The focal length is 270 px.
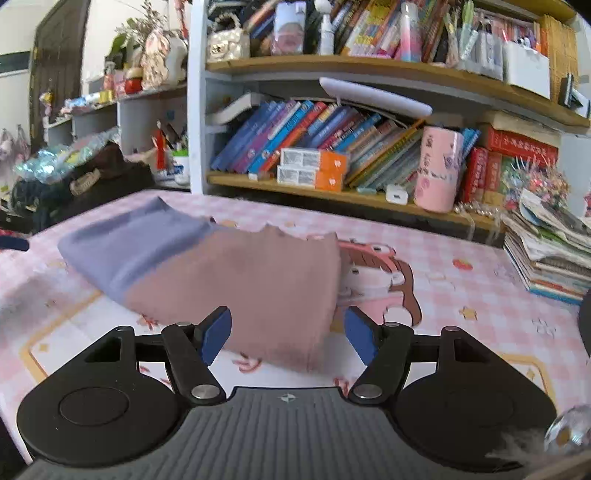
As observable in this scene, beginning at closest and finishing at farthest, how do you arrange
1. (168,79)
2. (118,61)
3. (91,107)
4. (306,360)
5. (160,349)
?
1. (160,349)
2. (306,360)
3. (168,79)
4. (91,107)
5. (118,61)

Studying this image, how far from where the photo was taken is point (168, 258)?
0.33 m

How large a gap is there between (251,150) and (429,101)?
466mm

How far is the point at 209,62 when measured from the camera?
0.55 metres

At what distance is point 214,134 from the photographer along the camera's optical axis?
2.243ft

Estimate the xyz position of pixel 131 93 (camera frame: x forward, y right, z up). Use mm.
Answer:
(710, -515, 508)

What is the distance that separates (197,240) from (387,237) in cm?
32.1

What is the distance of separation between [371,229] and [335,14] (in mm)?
507

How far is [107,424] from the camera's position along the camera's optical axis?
4.0 centimetres

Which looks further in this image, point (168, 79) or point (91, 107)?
point (91, 107)

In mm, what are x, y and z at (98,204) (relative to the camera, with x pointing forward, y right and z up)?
(600, -495, 108)

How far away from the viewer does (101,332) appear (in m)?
0.23

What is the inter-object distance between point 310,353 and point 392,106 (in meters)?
0.47

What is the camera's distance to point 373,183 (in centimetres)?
59.1

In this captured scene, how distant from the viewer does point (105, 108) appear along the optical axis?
2.745 feet

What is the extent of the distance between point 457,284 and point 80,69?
2.00 meters

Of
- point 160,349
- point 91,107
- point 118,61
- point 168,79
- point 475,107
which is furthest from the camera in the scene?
point 118,61

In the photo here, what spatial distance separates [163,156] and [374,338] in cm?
80.2

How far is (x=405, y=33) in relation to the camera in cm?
40.6

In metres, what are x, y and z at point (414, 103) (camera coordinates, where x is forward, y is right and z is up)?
(0.414, 0.235, 0.259)

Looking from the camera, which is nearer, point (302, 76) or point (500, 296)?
point (500, 296)

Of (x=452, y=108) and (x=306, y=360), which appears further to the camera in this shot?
(x=452, y=108)

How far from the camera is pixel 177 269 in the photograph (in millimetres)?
305
